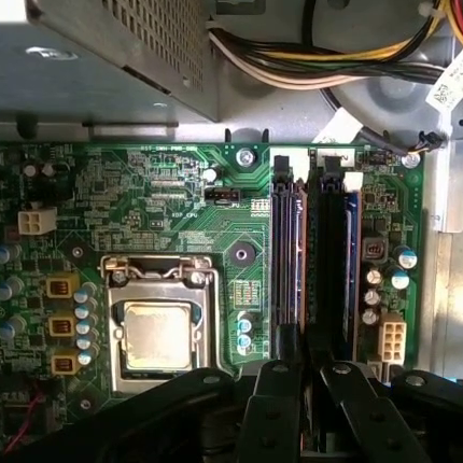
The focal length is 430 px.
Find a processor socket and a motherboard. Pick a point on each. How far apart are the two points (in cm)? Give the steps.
Processor socket: at (162, 296), depth ≈ 19.0 cm
Motherboard: at (92, 271), depth ≈ 19.4 cm
Offset in the image plane ≈ 3.5 cm
Depth offset = 19.4 - 19.0 = 0.4 cm
Distance = sqrt(offset in the image plane^2 + depth offset^2) = sqrt(3.5^2 + 0.4^2) = 3.5 cm
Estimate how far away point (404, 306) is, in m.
0.194
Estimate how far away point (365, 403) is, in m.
0.093
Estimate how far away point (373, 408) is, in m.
0.091
